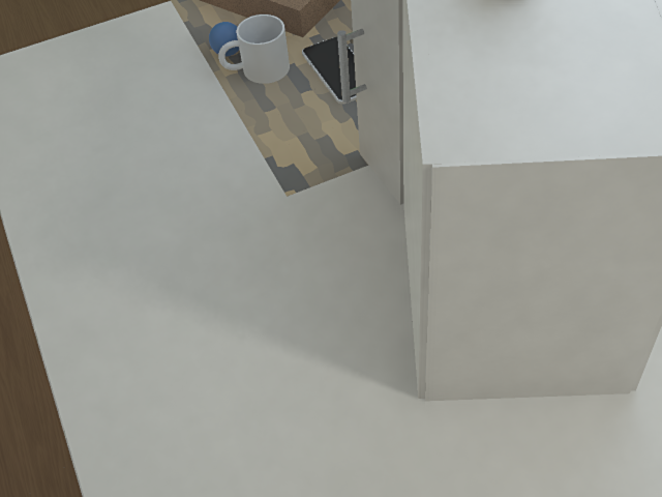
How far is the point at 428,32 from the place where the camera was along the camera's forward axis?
34.11 inches

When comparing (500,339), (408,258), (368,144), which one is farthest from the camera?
(368,144)

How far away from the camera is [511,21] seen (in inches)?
34.21

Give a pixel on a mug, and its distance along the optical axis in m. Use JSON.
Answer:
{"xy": [260, 56], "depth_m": 1.409}

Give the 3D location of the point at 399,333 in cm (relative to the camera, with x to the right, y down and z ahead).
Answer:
(8.8, 10.9, 112.8)

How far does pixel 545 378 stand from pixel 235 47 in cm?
77.9

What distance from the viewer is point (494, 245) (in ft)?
2.739

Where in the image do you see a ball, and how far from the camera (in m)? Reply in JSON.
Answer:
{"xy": [223, 37], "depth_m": 1.460}

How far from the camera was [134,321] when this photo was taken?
46.01 inches

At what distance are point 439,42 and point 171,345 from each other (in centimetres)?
53.3

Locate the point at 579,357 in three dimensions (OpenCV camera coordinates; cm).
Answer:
(27.9, 12.3, 99.0)

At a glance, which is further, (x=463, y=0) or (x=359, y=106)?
(x=359, y=106)

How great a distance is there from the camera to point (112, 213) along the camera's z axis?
1.293 metres

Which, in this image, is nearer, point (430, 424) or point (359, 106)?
point (430, 424)

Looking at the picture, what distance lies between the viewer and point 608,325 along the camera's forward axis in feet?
3.085

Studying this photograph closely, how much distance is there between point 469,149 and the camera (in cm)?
76.2

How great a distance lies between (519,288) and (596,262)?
79mm

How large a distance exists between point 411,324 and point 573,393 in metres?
0.218

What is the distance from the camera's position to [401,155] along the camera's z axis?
118.7 centimetres
